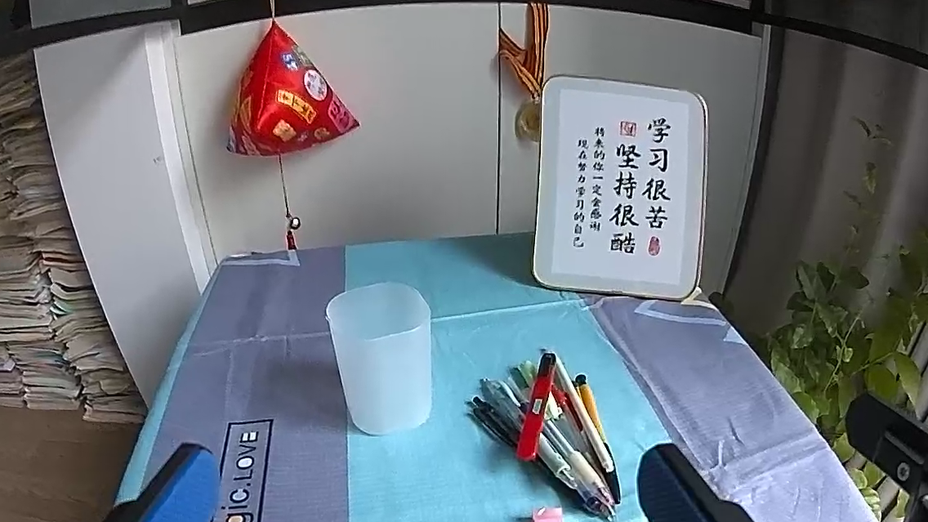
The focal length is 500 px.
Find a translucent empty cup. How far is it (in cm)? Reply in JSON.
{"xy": [381, 358], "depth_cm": 33.7}
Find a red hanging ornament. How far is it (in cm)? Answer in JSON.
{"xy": [286, 99], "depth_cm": 60.8}
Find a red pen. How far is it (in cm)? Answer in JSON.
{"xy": [535, 409], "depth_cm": 36.7}
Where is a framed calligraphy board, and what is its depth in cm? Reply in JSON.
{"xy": [621, 189], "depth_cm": 51.5}
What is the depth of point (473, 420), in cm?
39.2
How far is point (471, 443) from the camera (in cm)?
37.1
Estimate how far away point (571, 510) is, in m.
0.315
